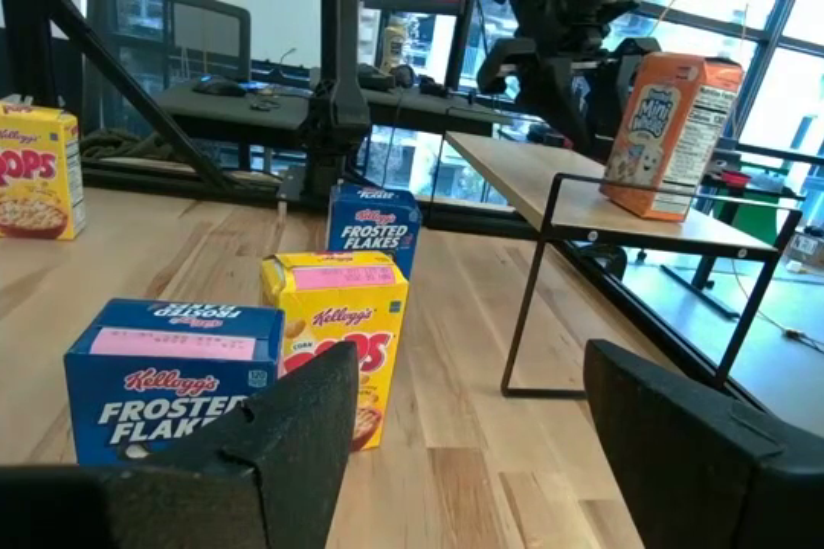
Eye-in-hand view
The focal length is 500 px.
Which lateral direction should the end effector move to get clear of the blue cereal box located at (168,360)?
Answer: right
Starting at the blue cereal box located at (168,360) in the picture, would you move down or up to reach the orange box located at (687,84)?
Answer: up
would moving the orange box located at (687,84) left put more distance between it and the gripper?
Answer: no
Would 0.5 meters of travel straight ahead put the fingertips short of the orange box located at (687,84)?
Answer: no
